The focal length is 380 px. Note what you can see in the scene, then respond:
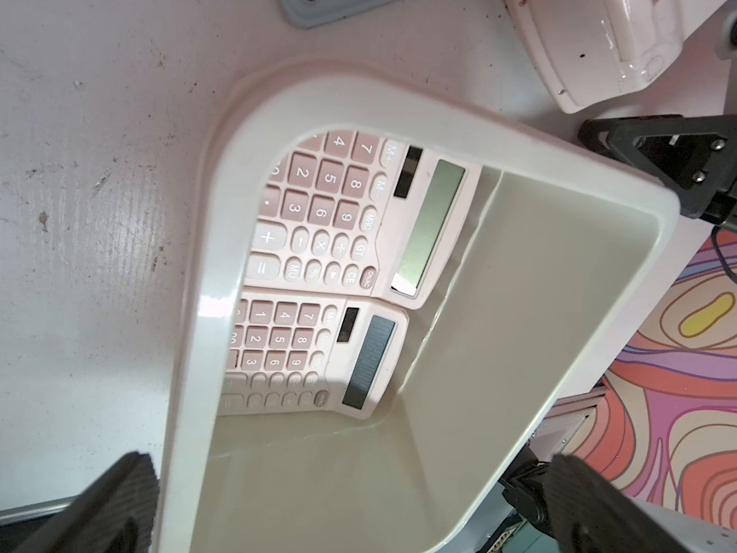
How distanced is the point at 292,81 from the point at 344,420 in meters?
0.313

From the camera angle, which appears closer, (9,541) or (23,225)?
(23,225)

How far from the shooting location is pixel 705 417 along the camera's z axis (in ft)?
2.030

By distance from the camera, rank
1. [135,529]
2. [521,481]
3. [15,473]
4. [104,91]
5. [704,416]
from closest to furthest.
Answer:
[135,529]
[104,91]
[15,473]
[521,481]
[704,416]

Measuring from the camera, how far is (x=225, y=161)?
0.259ft

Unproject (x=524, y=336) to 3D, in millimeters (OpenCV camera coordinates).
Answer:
(105, 37, 254)

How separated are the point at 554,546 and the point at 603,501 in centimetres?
111.4

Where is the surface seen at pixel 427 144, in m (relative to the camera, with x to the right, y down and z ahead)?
(0.016, -0.033, 0.099)

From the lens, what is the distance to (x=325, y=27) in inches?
7.88

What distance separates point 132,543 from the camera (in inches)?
3.07

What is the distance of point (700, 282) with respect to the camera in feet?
2.070

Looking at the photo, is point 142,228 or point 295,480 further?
point 295,480

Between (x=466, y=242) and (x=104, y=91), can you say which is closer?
(x=104, y=91)

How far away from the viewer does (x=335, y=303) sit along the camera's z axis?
28.4 cm

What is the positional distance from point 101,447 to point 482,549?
100.5 centimetres

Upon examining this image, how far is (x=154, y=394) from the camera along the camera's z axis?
28.7 centimetres

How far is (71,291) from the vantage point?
0.222 metres

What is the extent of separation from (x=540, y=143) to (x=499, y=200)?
162 millimetres

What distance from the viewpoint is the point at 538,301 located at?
246 millimetres

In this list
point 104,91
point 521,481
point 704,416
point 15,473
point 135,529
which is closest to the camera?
point 135,529

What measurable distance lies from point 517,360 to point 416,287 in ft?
0.303

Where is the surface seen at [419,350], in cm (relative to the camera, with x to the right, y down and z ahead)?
(4.6, 6.2, 33.8)

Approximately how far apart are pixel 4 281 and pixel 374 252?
0.703 ft
